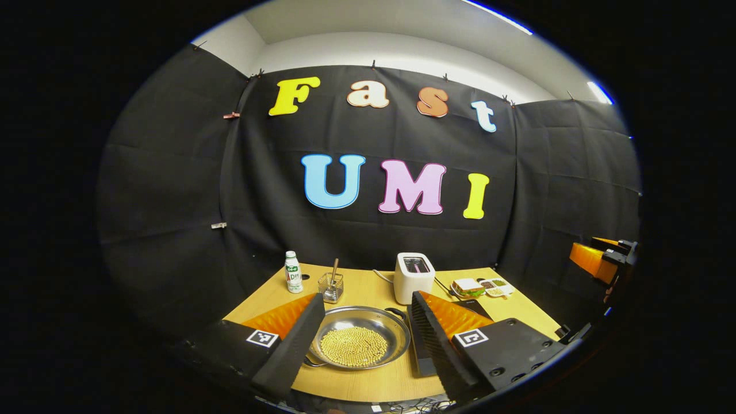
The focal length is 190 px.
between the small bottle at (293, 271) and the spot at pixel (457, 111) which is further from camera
Farther: the spot at pixel (457, 111)
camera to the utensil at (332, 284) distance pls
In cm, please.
Close to 62.4 cm.
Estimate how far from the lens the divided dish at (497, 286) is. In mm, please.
I'd estimate 615 mm.
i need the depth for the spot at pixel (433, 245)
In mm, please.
Its depth is about 1028 mm.
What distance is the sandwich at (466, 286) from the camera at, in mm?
618 mm.
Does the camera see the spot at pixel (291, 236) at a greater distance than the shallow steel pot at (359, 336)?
yes
